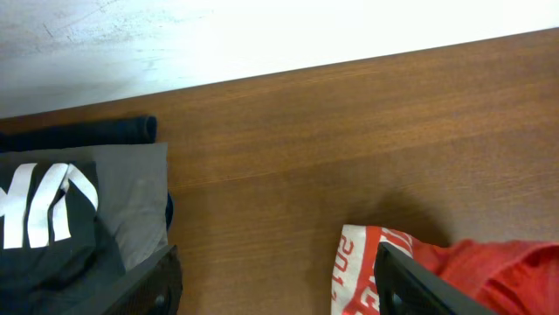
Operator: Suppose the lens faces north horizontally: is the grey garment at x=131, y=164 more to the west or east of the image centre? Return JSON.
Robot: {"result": "west"}
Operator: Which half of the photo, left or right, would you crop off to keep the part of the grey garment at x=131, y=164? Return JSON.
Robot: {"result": "right"}
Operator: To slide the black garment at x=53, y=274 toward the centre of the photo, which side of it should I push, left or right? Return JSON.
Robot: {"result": "left"}
